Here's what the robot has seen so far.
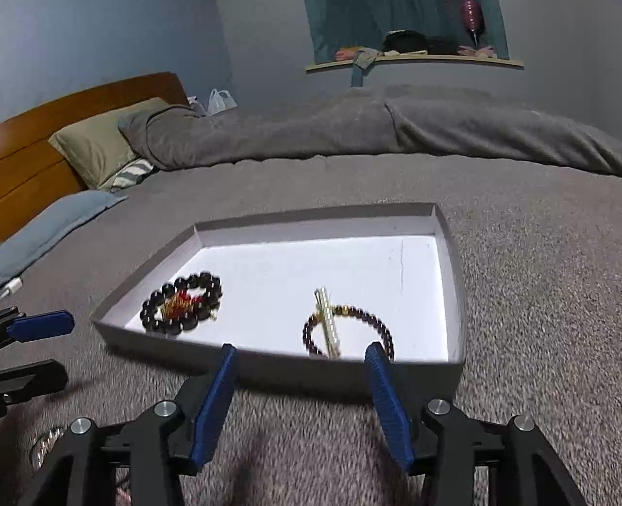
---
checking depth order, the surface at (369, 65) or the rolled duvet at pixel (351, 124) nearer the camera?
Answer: rolled duvet at pixel (351, 124)
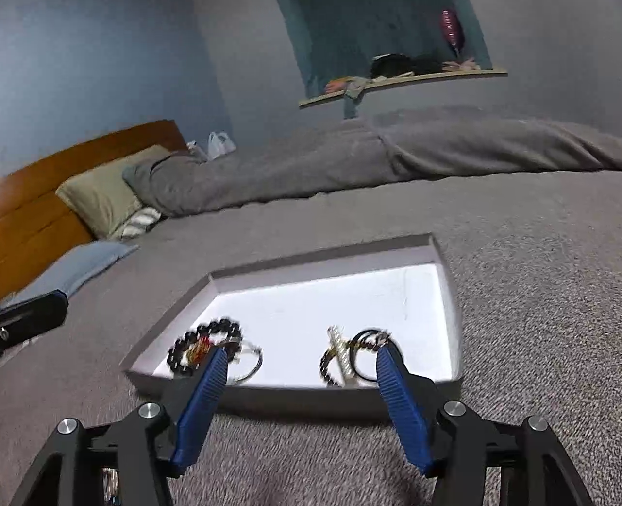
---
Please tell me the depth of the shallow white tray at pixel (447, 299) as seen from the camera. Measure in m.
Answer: 0.221
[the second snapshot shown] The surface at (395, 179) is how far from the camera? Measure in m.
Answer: 0.652
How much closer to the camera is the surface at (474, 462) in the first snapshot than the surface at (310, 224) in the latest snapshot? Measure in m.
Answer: 0.510
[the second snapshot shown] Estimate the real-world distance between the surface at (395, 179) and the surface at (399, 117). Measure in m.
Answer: 0.587
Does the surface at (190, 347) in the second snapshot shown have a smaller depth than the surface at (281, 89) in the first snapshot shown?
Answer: yes
